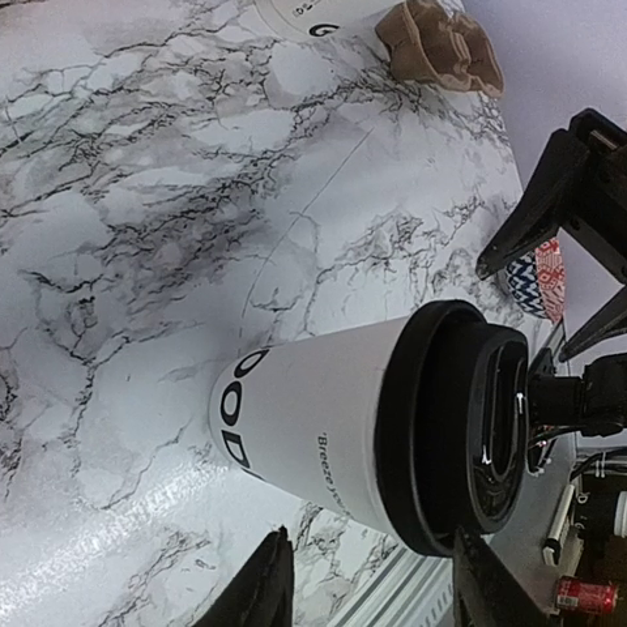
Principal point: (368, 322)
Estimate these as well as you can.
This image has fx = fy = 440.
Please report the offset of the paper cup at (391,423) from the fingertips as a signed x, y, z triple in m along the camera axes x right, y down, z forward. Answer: (0.005, -0.026, 0.022)
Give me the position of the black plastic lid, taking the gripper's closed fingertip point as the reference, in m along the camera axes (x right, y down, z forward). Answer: (0.021, -0.024, 0.021)
